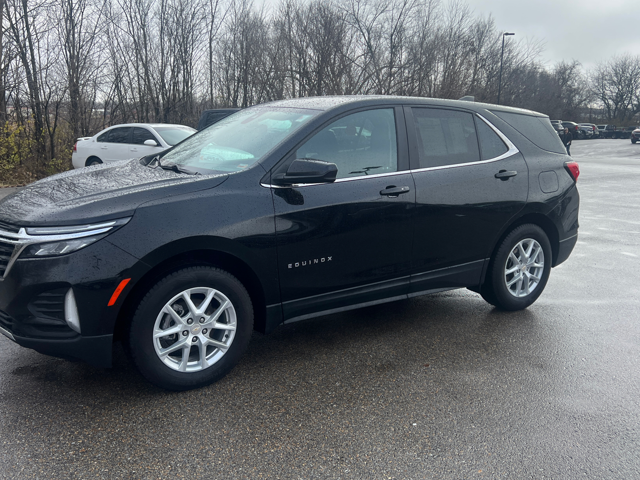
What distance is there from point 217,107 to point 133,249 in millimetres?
22593

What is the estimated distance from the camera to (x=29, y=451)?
2.74 meters

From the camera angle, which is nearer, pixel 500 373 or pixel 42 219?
pixel 42 219

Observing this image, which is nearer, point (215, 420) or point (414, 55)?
point (215, 420)

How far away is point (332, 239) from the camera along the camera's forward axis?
3702mm

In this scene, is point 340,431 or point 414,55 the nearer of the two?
point 340,431

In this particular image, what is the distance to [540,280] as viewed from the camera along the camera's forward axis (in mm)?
5099

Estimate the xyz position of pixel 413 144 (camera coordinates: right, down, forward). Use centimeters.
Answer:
(70, -72, 419)

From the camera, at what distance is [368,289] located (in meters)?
3.98

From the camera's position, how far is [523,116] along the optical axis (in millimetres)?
5088

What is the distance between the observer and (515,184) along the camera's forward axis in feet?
15.5

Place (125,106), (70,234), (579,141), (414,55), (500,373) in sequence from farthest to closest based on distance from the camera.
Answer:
(579,141) > (414,55) > (125,106) > (500,373) > (70,234)

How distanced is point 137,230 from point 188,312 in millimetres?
580

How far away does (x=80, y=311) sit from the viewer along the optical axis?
2.98 metres

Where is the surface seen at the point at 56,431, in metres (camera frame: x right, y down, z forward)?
(-1.39, 1.01, 2.92)

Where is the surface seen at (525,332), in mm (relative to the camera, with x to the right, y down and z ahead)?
(1684, 754, 4577)

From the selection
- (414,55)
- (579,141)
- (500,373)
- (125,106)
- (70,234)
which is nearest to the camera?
(70,234)

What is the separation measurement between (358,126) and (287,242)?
1056 mm

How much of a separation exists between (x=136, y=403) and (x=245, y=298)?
87cm

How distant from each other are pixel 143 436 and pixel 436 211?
2553 mm

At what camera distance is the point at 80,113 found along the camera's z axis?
18.3m

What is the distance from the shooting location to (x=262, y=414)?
3.16m

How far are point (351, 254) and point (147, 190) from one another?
55.2 inches
